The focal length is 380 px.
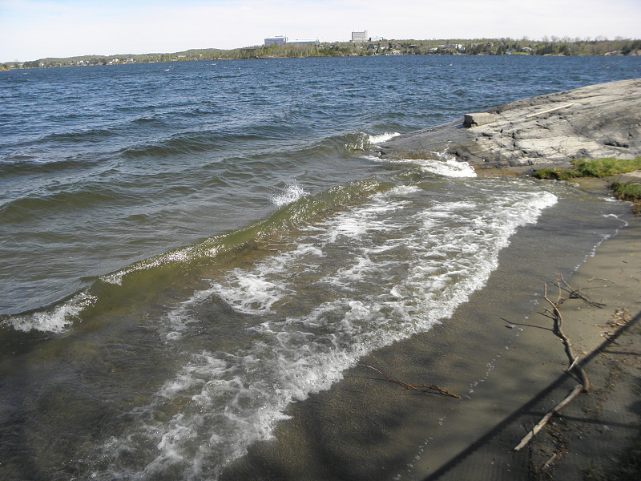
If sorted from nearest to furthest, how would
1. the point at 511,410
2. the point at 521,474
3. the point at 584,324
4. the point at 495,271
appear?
the point at 521,474, the point at 511,410, the point at 584,324, the point at 495,271

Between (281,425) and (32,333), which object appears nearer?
(281,425)

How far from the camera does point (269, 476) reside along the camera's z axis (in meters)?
3.19

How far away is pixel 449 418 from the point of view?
142 inches

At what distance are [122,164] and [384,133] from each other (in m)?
11.9

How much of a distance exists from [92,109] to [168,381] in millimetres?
28819

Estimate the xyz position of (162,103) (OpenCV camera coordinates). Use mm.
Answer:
(-12206, -10538, 29562)

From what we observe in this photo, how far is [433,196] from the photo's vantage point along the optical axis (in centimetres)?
1034

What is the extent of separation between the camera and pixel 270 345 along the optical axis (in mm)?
4766

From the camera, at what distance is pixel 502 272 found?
20.3ft

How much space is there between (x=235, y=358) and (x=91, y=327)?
91.9 inches

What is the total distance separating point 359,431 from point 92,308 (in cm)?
444

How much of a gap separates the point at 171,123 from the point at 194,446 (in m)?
20.8

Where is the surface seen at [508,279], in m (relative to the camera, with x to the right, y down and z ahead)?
(2.92, 0.60, 5.95)

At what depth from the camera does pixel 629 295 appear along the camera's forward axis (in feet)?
17.2

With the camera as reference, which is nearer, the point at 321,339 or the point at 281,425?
the point at 281,425

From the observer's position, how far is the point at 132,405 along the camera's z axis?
13.1 feet

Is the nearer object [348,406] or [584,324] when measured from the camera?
[348,406]

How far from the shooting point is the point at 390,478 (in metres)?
3.09

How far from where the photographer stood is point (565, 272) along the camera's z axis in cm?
606

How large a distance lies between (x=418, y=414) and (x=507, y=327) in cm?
192

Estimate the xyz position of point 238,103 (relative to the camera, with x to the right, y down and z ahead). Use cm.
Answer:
(-638, -1067, 2977)

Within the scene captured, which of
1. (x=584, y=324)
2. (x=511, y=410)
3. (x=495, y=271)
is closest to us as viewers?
(x=511, y=410)
